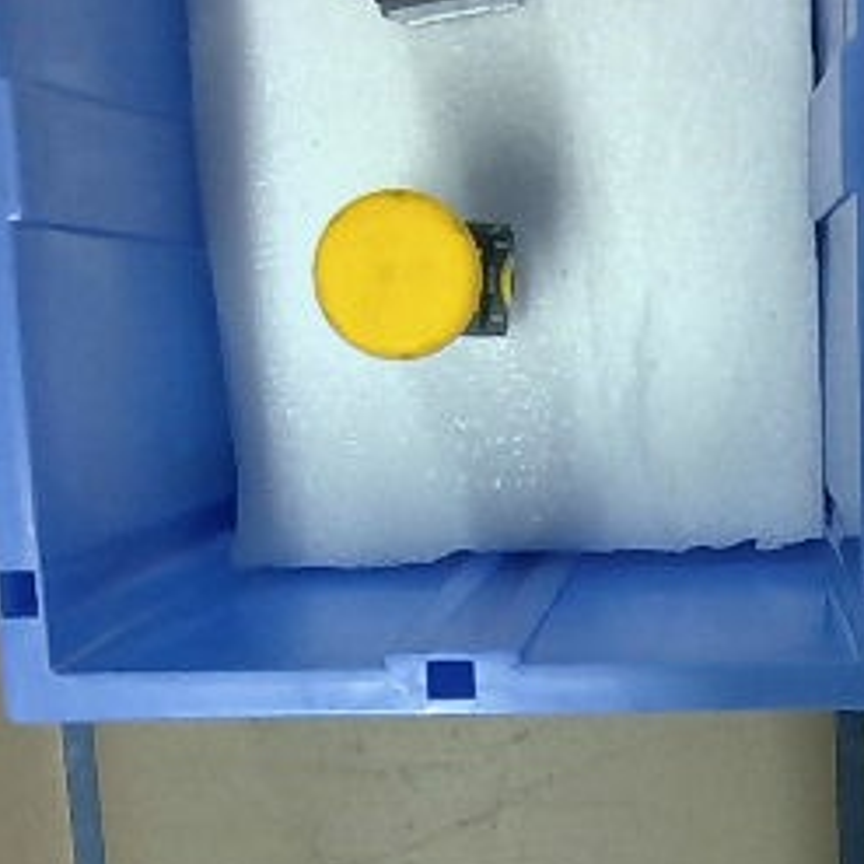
- Would the yellow button make it through a 0.086 metres-wide passage? True or false?
= true
- Estimate the camera's range to the yellow button. Use m. Digits only.
= 0.367
